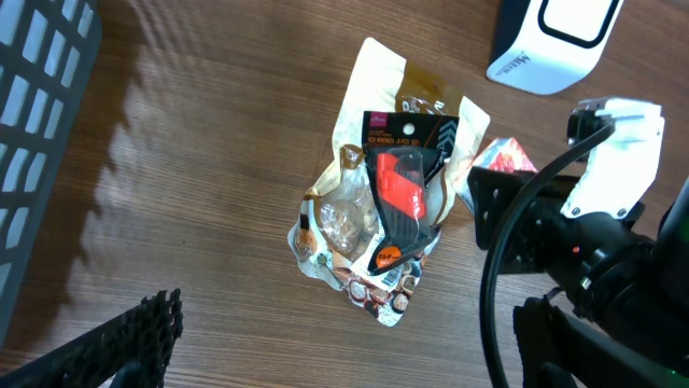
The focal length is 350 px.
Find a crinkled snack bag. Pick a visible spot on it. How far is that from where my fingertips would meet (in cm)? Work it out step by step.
Where the fingertips would meet: pixel (341, 319), depth: about 9.5 cm
Crinkled snack bag: pixel (338, 233), depth: about 28.9 cm
Ahead = object depth - fingertip depth = 28.9 - 9.5 = 19.4 cm
Right of the fingertips: about -0.4 cm
Down from the fingertips: about -0.2 cm
Total distance = sqrt(ahead^2 + right^2 + down^2) = sqrt(19.4^2 + (-0.4)^2 + (-0.2)^2) = 19.4 cm
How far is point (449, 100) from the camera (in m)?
0.332
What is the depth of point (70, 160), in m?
0.273
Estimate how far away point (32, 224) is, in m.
0.246
